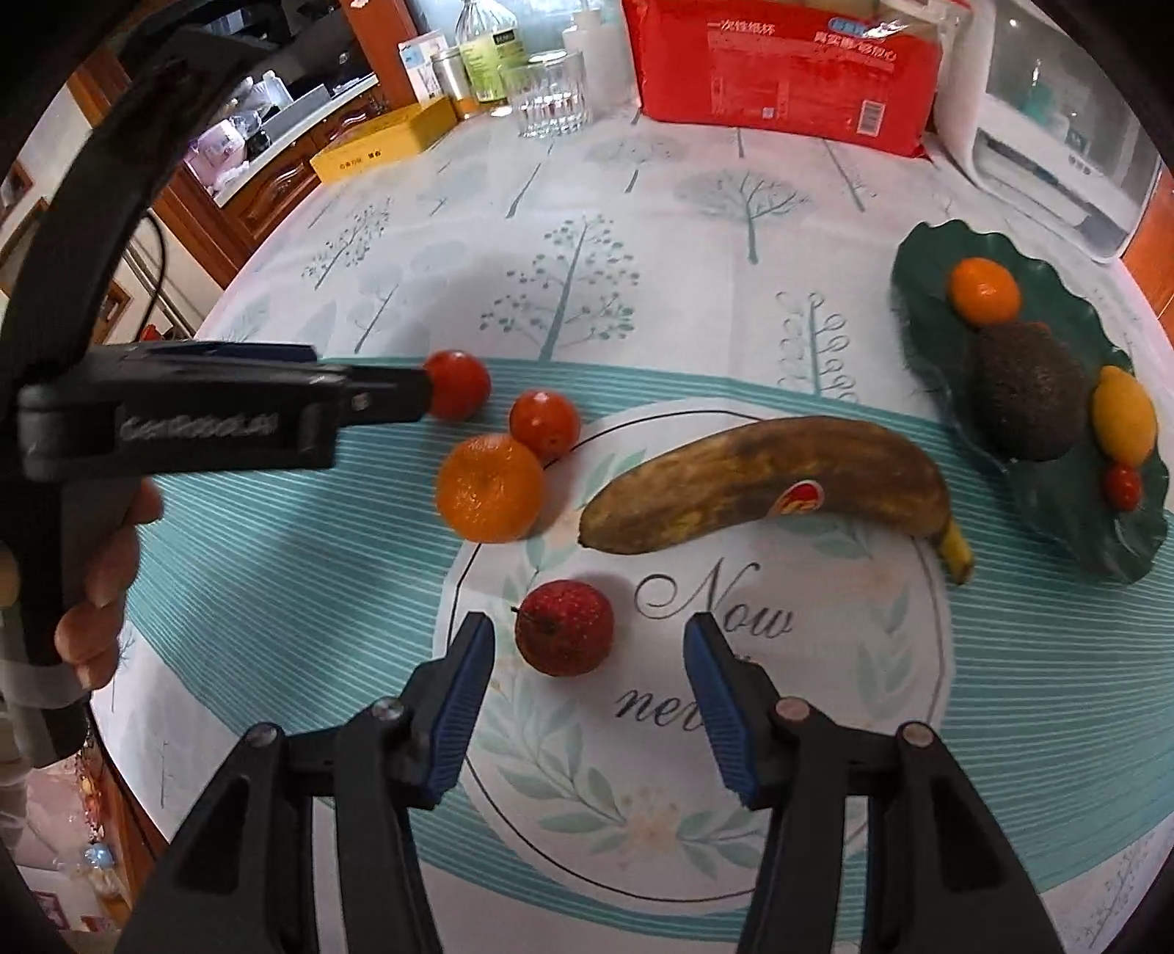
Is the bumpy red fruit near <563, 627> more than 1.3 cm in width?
Yes.
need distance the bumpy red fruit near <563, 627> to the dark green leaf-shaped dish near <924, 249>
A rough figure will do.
28 cm.
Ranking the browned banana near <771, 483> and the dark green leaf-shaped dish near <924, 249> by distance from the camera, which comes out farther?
The dark green leaf-shaped dish.
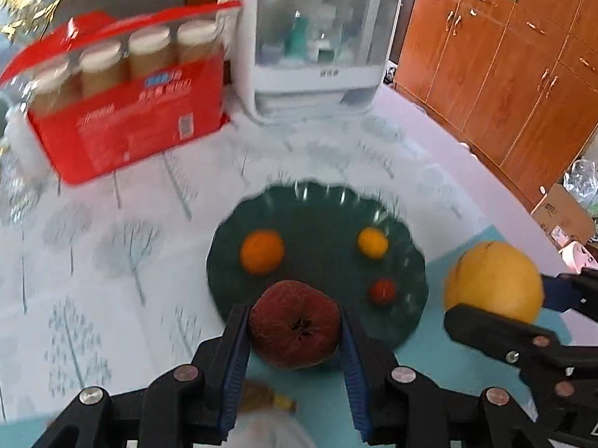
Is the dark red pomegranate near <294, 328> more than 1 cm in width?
Yes.
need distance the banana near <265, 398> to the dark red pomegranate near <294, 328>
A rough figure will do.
19 cm.
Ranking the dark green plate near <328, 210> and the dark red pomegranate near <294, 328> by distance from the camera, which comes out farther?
The dark green plate.
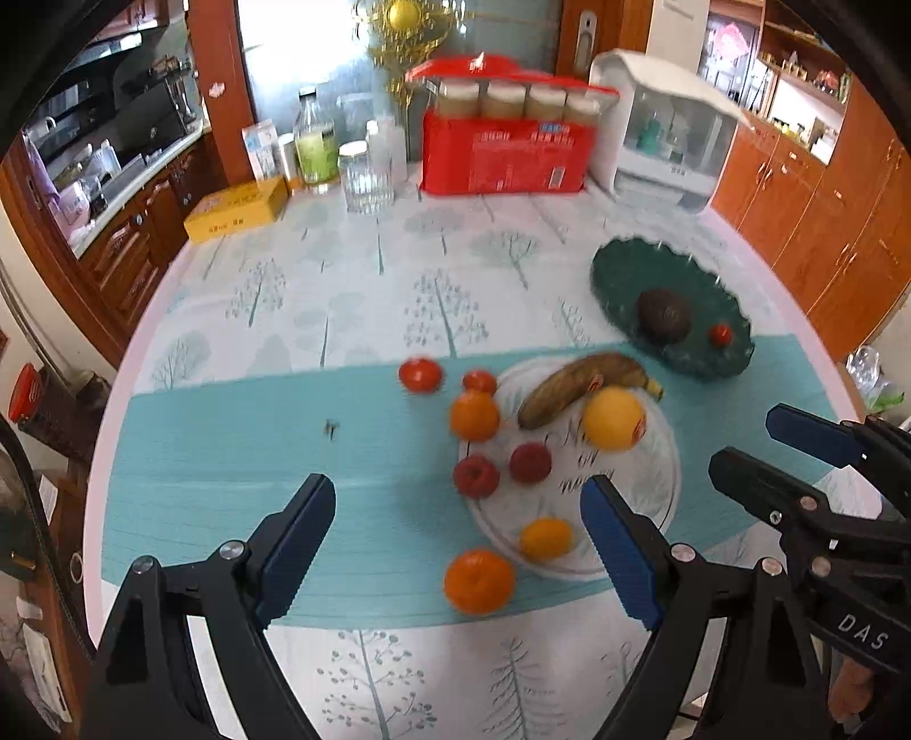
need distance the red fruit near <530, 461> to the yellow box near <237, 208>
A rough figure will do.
57 cm.
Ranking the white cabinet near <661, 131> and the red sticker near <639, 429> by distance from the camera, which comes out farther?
The white cabinet.
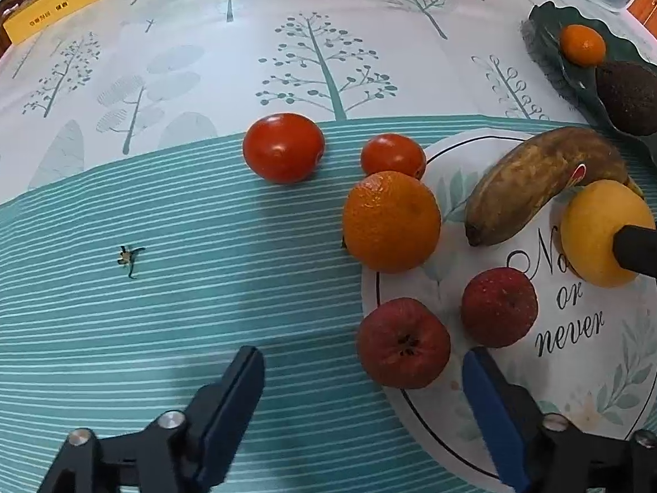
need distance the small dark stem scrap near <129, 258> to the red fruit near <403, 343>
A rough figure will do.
13 cm.
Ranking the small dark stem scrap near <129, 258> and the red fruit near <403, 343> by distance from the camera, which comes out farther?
The small dark stem scrap.
